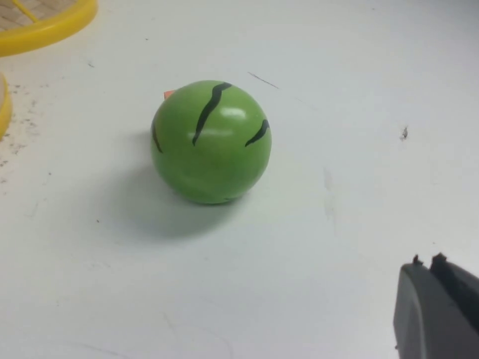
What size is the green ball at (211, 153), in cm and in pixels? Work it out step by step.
Real span ~ 7.4 cm
Endpoints: (211, 81), (211, 203)
Span in pixels = 203 - 81 = 122 px
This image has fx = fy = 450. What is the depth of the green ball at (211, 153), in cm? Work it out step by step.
Distance from the camera = focal length * real span / span in pixels = 450 * 7.4 / 122 = 27.3 cm
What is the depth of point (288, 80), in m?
0.419
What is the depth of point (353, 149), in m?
0.346
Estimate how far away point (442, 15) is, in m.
0.530
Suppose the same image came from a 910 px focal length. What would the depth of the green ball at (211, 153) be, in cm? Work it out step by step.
Distance from the camera = focal length * real span / span in pixels = 910 * 7.4 / 122 = 55.2 cm
